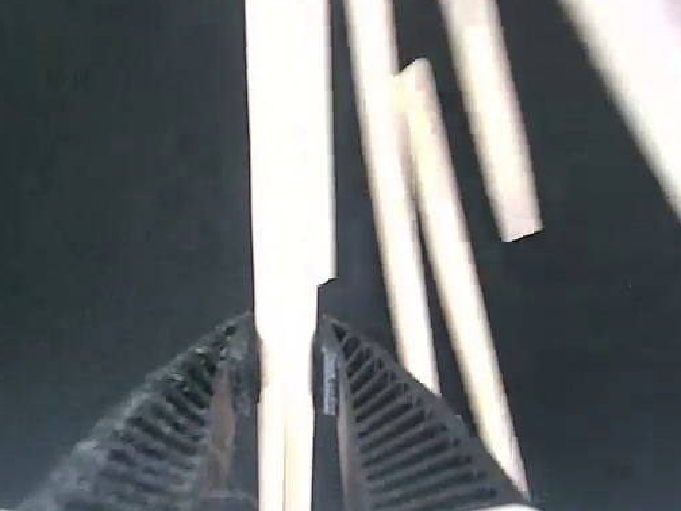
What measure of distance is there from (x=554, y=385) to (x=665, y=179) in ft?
0.26

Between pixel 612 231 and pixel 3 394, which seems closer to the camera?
pixel 3 394

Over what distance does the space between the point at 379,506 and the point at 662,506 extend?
18.3cm

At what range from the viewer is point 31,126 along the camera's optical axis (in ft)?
0.54

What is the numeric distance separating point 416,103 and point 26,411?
0.15 metres

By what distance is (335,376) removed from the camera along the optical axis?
4.70 inches

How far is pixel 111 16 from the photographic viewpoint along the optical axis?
0.17 metres

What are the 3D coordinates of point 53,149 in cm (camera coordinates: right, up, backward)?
(-7.9, 2.9, -16.8)

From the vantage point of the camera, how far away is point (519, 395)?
0.679ft

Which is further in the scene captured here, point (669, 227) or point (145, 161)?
point (669, 227)

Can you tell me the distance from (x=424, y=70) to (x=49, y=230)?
119mm

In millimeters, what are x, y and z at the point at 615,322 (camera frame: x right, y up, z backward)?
(93, -23, -211)

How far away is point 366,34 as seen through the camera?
182 mm

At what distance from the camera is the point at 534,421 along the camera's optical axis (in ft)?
0.69

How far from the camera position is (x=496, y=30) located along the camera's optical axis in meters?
0.19

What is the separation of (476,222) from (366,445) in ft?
0.37

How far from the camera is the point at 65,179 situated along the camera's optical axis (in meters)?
0.17

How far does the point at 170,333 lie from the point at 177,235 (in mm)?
29

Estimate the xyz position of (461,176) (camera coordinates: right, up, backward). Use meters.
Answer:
(0.038, 0.025, -0.194)

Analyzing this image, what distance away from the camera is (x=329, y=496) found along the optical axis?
0.606 ft

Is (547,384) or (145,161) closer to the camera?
(145,161)
